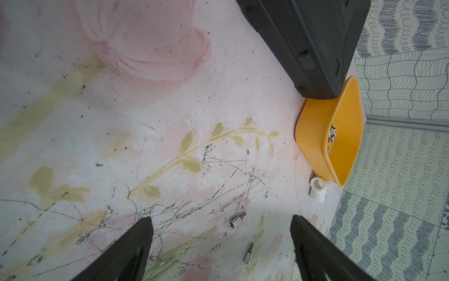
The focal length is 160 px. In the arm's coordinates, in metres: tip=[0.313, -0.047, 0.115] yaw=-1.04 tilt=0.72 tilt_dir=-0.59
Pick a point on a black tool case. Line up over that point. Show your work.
Black tool case: at (311, 31)
Going straight down, the gripper lands at: (165, 173)
Gap right in the image ≈ 0.151 m
Gap up in the image ≈ 0.146 m
Image right, in the arm's axes = (cos(yaw), sin(yaw)) = (cos(-1.04), sin(-1.04)) = (0.506, -0.862)
Image up, in the arm's axes = (-sin(yaw), cos(yaw)) = (0.862, 0.506)
Move = gap right * image right + gap up * image up = 0.151 * (0.506, -0.862) + 0.146 * (0.862, 0.506) = (0.202, -0.056) m
Target = tip + move = (0.313, -0.047) + (0.202, -0.056) = (0.515, -0.103) m
Length of the move = sqrt(0.202^2 + (-0.056)^2) = 0.210 m
Already lined up (within 0.02 m)? 0.210 >= 0.02, so no
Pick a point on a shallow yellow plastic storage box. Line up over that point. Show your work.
Shallow yellow plastic storage box: at (311, 129)
Going straight down, the gripper lands at: (165, 173)
Gap right in the image ≈ 0.254 m
Gap up in the image ≈ 0.028 m
Image right, in the arm's axes = (cos(yaw), sin(yaw)) = (cos(-1.04), sin(-1.04)) = (0.506, -0.862)
Image up, in the arm's axes = (-sin(yaw), cos(yaw)) = (0.862, 0.506)
Move = gap right * image right + gap up * image up = 0.254 * (0.506, -0.862) + 0.028 * (0.862, 0.506) = (0.153, -0.205) m
Target = tip + move = (0.313, -0.047) + (0.153, -0.205) = (0.466, -0.252) m
Length of the move = sqrt(0.153^2 + (-0.205)^2) = 0.256 m
Already lined up (within 0.02 m)? 0.256 >= 0.02, so no
